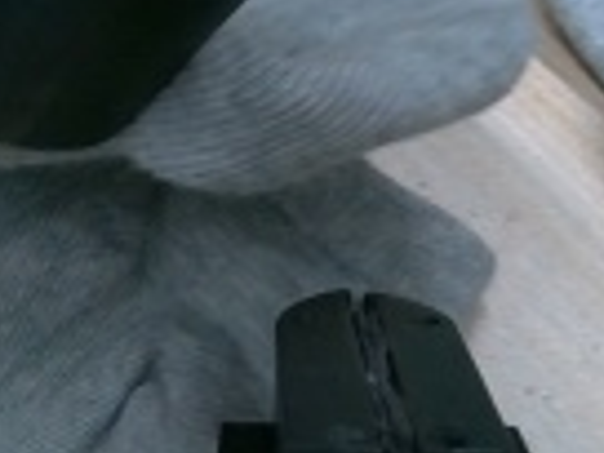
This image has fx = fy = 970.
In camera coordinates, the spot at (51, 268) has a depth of 11cm.
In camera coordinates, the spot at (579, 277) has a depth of 13cm.
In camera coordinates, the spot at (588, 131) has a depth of 15cm.
